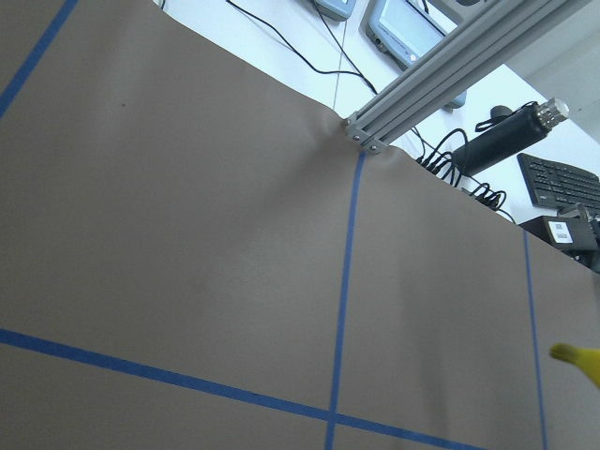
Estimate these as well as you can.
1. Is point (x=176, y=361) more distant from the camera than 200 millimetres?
Yes
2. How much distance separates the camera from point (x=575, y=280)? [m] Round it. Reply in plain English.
Looking through the camera, point (x=575, y=280) is about 0.86 metres away.
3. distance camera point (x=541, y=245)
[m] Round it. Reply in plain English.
Along the camera's viewing axis, point (x=541, y=245) is 0.83 metres out.
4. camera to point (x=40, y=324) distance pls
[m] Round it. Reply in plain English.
Seen from the camera, point (x=40, y=324) lies at a depth of 0.35 metres.
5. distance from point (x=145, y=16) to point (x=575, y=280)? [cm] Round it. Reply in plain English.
The direct distance between point (x=145, y=16) and point (x=575, y=280) works out to 88 centimetres.
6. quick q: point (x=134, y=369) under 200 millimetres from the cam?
No
